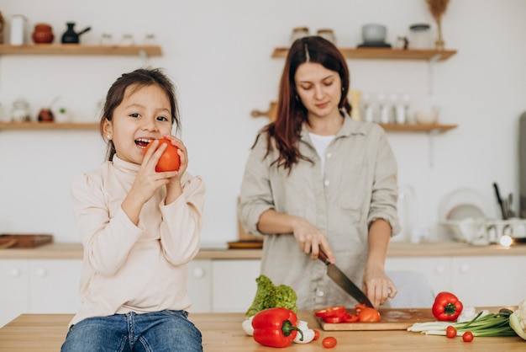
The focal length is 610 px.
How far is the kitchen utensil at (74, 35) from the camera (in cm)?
358.4
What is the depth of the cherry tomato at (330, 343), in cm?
141.3
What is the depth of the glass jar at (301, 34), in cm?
362.7
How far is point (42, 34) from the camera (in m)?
3.588
